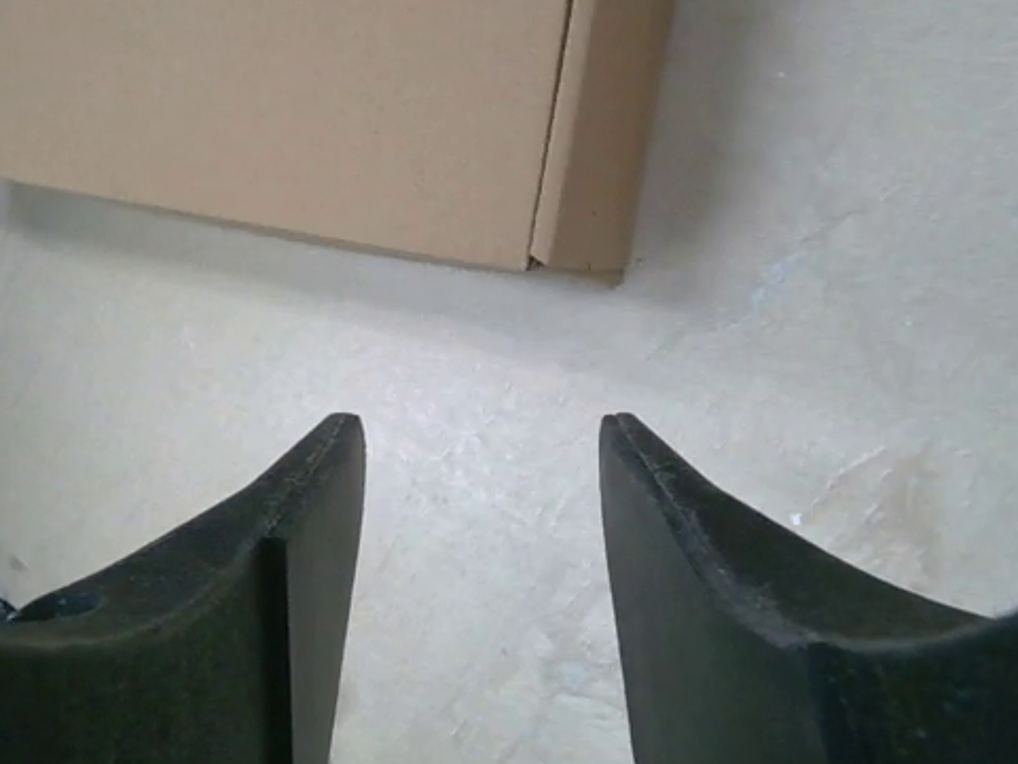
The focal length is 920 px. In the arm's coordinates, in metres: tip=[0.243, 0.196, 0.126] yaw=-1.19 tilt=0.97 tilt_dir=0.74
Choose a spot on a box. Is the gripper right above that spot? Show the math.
Box: pixel (295, 24)
Going straight down, the gripper lands at: (674, 386)
Gap right in the picture ~ -0.078 m
Gap up in the picture ~ 0.093 m
Picture right, in the arm's axes = (cos(yaw), sin(yaw)) = (cos(-1.19), sin(-1.19)) = (0.372, -0.928)
Picture up, in the arm's axes = (-sin(yaw), cos(yaw)) = (0.928, 0.372)
Move = gap right * picture right + gap up * picture up = -0.078 * (0.372, -0.928) + 0.093 * (0.928, 0.372) = (0.057, 0.107) m
Goal = tip + move = (0.243, 0.196) + (0.057, 0.107) = (0.300, 0.303) m
Distance to move = sqrt(0.057**2 + 0.107**2) = 0.121 m
Lined up (within 0.02 m)? 0.121 >= 0.02, so no
